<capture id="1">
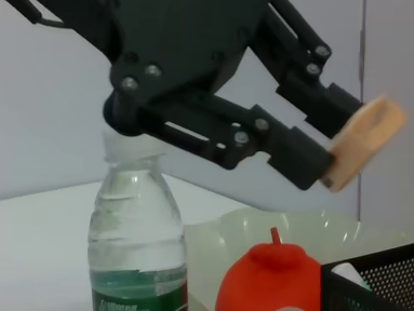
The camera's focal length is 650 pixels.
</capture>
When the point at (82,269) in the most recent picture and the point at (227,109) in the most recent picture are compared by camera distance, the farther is the point at (82,269) in the most recent picture.
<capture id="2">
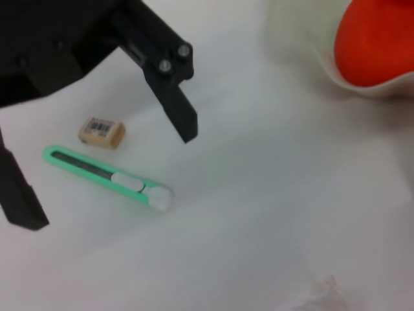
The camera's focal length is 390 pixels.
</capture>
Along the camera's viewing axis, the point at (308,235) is 25 centimeters out.
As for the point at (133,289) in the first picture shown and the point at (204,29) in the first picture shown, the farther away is the point at (133,289) in the first picture shown.
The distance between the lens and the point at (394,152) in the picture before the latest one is 60 centimeters.
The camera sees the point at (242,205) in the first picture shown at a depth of 81 centimeters.
